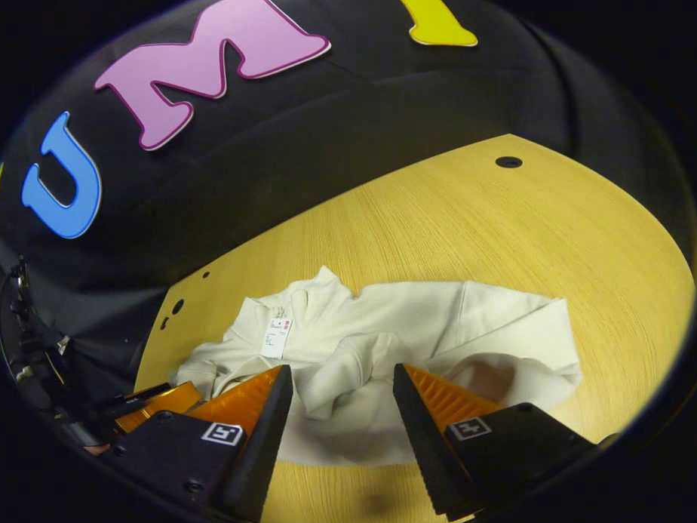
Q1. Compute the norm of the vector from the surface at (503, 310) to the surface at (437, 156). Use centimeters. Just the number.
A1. 46.4

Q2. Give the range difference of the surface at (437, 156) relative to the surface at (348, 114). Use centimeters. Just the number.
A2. 11.0

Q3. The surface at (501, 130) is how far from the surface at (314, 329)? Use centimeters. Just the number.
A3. 69.5

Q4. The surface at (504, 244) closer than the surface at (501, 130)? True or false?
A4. True.

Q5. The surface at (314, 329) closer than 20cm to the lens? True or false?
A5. False.

